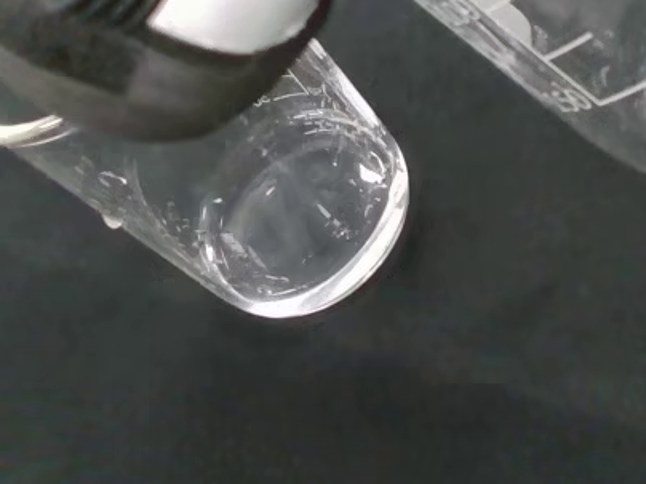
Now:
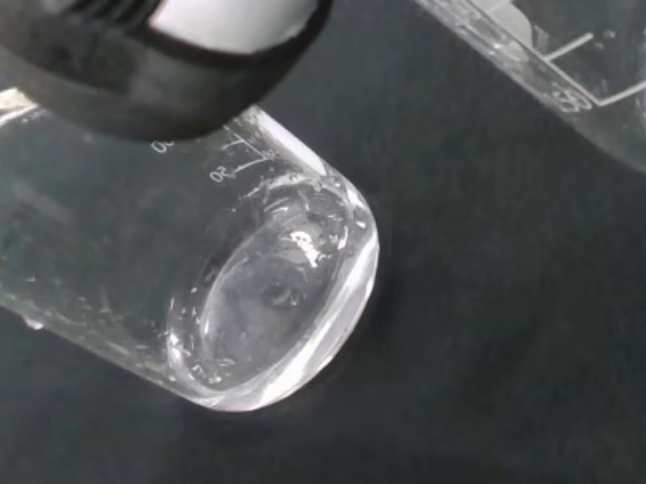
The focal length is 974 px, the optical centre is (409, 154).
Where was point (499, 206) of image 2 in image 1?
[526, 175]
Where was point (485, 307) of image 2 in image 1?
[511, 262]
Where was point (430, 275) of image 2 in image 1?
[458, 225]
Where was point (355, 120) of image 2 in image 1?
[380, 65]
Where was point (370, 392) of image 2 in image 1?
[400, 318]
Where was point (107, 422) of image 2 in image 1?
[123, 307]
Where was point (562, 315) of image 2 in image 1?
[582, 280]
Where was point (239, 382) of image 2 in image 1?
[282, 296]
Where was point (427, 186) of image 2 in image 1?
[455, 143]
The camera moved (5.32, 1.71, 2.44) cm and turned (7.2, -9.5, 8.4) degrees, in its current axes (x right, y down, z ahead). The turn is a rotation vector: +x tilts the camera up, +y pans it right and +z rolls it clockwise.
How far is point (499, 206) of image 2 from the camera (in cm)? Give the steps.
In image 1: (526, 175)
Lens distortion: small
Corrected for the turn = (526, 175) rotated by (-7.2, 9.5, -8.4) degrees = (708, 271)
Disparity in x = 708 − 499 = 209 px
Pixels from centre = 708 − 409 = 299 px
Depth = (focal length × move right − pixels from centre × move ahead) ÷ disparity = (974 × 5.32 − 299 × 2.44) ÷ 209 = (5181.68 − 729.56) ÷ 209 = 4452.12 ÷ 209 = 21.3 cm
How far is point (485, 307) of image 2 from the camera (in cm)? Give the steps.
In image 1: (511, 262)
Lens distortion: small
Corrected for the turn = (511, 262) rotated by (-7.2, 9.5, -8.4) degrees = (708, 365)
Disparity in x = 708 − 485 = 223 px
Pixels from centre = 708 − 409 = 299 px
Depth = (focal length × move right − pixels from centre × move ahead) ÷ disparity = (974 × 5.32 − 299 × 2.44) ÷ 223 = (5181.68 − 729.56) ÷ 223 = 4452.12 ÷ 223 = 20.0 cm
